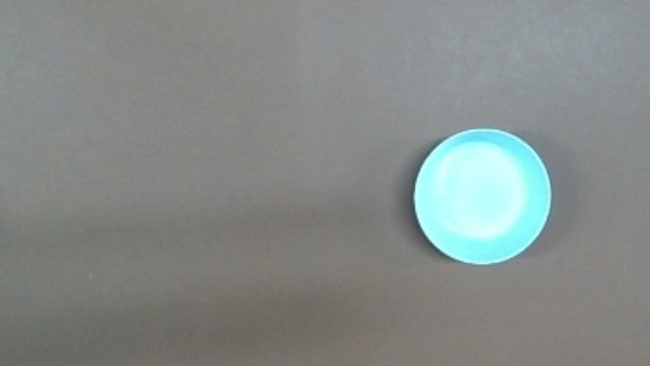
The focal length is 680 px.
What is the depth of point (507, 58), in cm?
62.5
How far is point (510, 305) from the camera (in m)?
0.655
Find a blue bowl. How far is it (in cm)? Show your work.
Location: (484, 191)
Endpoints: (414, 197), (551, 197)
Apparent span = 551 - 414 = 137 px
Actual span: about 12.4 cm
Distance = focal length * actual span / apparent span = 680 * 12.4 / 137 = 61.5 cm
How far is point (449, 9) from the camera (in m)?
0.621
